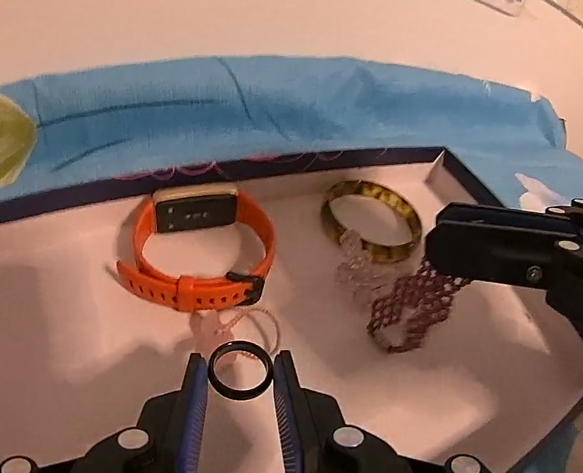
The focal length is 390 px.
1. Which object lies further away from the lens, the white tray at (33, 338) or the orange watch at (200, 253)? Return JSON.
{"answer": "orange watch"}
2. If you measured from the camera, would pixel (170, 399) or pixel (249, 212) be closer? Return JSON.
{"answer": "pixel (170, 399)"}
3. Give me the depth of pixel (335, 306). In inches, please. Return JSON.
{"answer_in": 7.0}
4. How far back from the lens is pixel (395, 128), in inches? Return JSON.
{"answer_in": 13.8}
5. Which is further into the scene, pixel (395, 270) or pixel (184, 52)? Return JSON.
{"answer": "pixel (184, 52)"}
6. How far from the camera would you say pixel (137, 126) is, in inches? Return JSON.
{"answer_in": 9.9}
